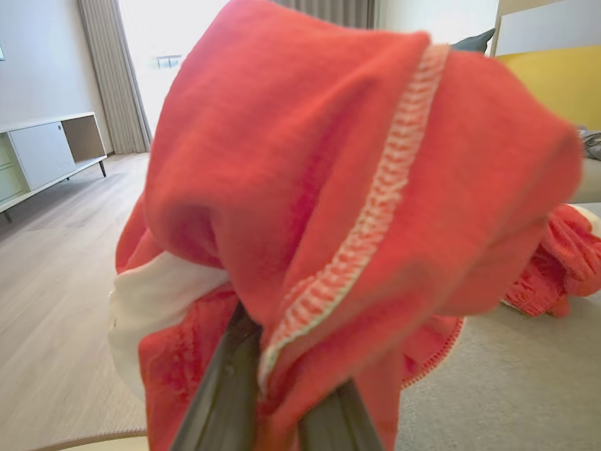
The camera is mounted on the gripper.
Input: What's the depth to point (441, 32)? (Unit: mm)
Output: Close to 2155 millimetres.
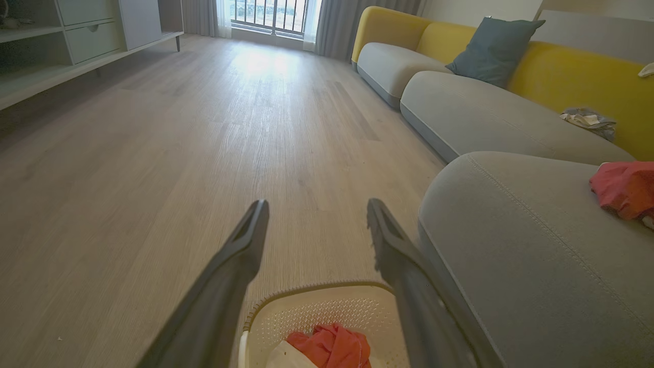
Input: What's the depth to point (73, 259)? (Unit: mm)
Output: Close to 550 millimetres.
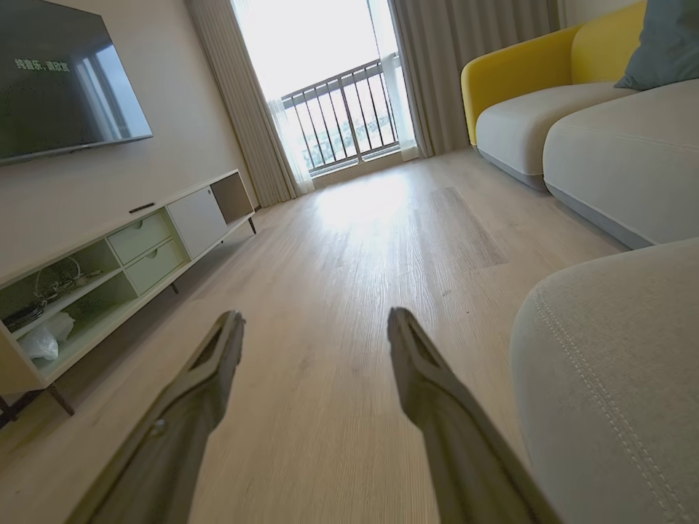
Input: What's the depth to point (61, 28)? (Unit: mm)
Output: Close to 1604 millimetres.
